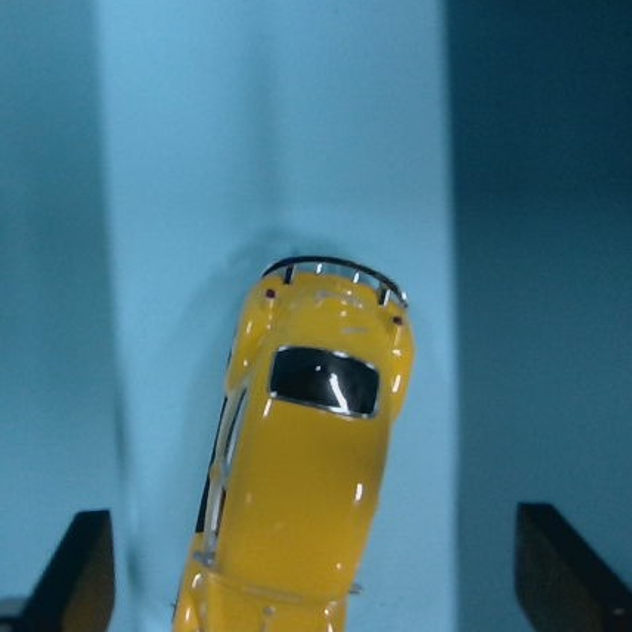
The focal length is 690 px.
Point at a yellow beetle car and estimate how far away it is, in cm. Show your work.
Position in the image: (322, 350)
Opposite edges: (217, 436), (381, 472)
Size in pixels = √((381 − 217)² + (472 − 436)²) = 168 px
True size ≈ 4.3 cm
Depth = focal length × true size ÷ size in pixels = 690 × 4.3 ÷ 168 = 17.7 cm
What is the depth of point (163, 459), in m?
0.205
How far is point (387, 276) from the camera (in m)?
0.198
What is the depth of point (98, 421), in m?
0.203
